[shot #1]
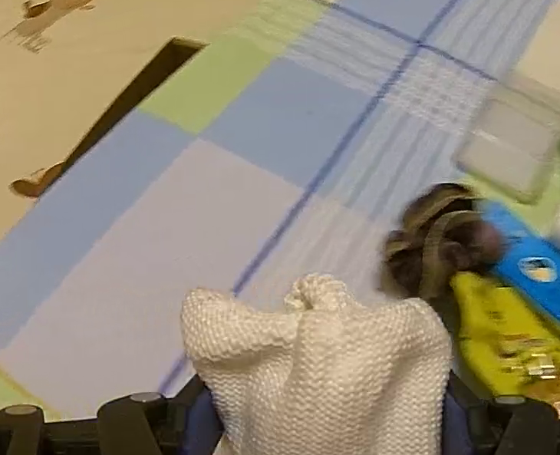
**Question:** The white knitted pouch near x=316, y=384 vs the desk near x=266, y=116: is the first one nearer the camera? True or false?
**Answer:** True

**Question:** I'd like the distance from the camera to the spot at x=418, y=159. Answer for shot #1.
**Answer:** Approximately 0.337 m

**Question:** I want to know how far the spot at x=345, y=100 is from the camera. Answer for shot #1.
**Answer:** Approximately 0.362 m

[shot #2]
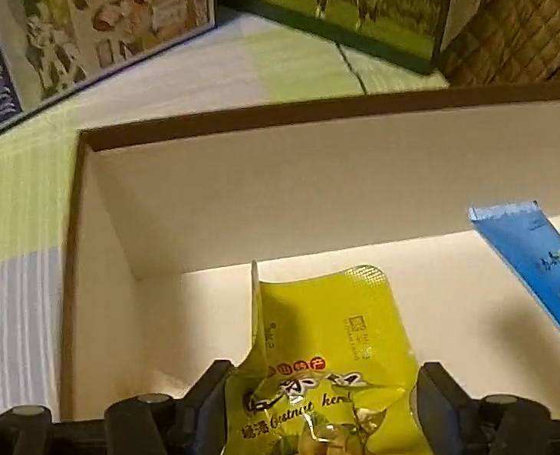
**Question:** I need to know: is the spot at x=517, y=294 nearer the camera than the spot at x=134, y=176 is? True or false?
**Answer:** False

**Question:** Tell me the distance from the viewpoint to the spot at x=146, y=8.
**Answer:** Approximately 0.427 m

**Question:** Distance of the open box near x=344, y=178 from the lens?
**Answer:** Approximately 0.289 m

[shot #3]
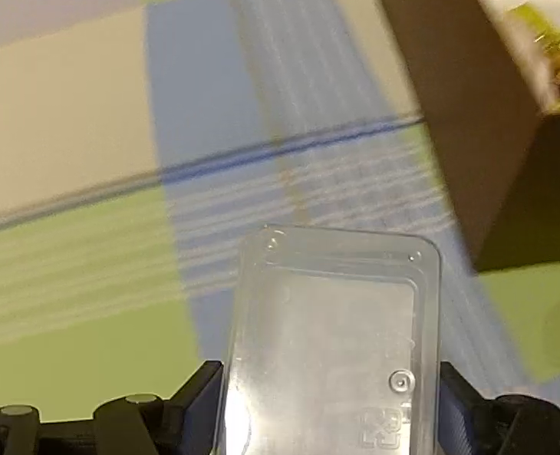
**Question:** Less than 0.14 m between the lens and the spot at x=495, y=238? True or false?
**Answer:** False

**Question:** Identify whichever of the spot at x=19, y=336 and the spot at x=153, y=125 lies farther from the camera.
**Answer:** The spot at x=153, y=125

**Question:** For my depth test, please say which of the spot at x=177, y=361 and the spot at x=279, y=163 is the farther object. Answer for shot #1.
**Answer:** The spot at x=279, y=163

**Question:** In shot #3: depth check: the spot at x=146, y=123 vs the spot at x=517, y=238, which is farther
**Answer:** The spot at x=146, y=123

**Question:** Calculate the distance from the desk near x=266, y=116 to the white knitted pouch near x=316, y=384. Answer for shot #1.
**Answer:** Approximately 0.249 m

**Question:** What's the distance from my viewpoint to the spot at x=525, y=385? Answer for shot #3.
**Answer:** Approximately 0.249 m

